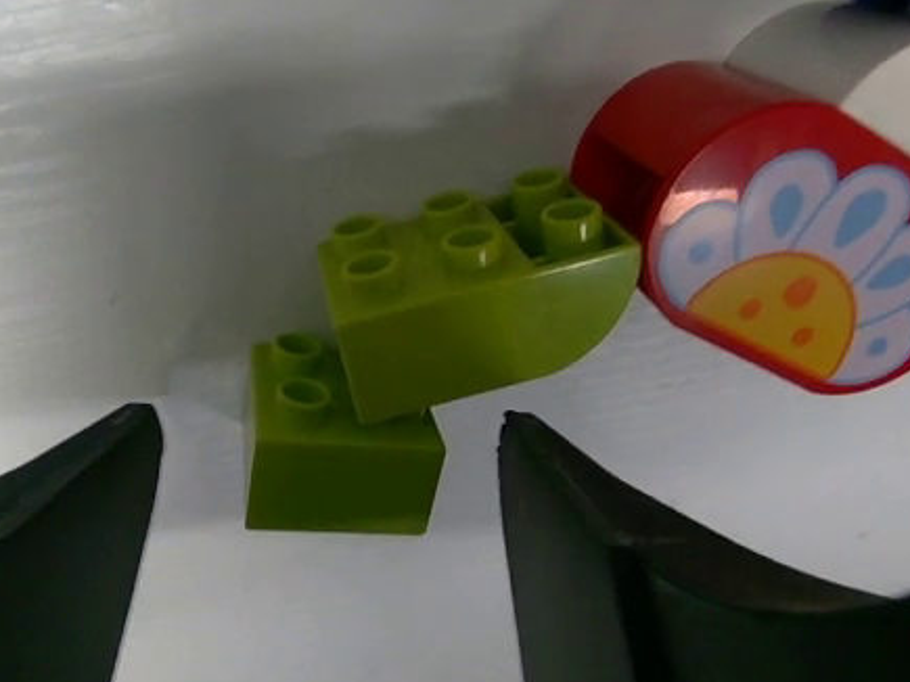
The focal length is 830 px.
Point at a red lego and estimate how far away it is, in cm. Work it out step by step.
Location: (808, 249)
Edge pixels: (716, 344), (834, 108)
Apparent size = √((834 − 716)² + (344 − 108)²) = 264 px
Actual size ≈ 3.8 cm
Distance from the camera = focal length × actual size / apparent size = 830 × 3.8 / 264 = 11.9 cm
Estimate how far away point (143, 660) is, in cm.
19.2
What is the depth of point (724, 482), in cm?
18.8
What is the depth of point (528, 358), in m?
0.127
